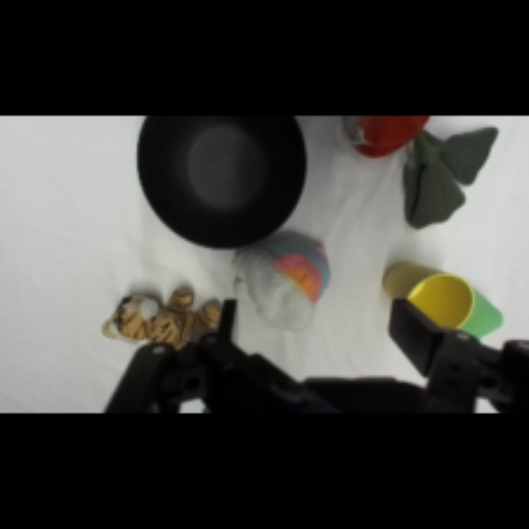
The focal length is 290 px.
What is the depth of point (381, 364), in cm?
44.6
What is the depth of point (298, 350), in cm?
43.7
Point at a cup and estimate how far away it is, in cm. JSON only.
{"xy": [447, 301], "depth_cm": 35.9}
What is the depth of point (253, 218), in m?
0.347
